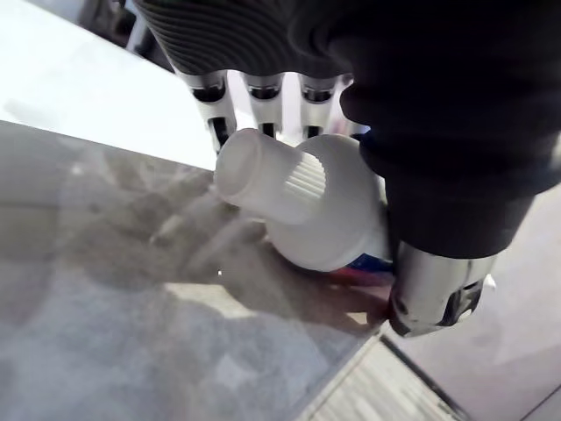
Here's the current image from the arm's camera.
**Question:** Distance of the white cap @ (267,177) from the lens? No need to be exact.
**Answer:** It's 7 cm away.

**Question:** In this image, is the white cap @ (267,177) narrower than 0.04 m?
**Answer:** Yes

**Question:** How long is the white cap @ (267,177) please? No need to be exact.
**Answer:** Looks like 3 cm.

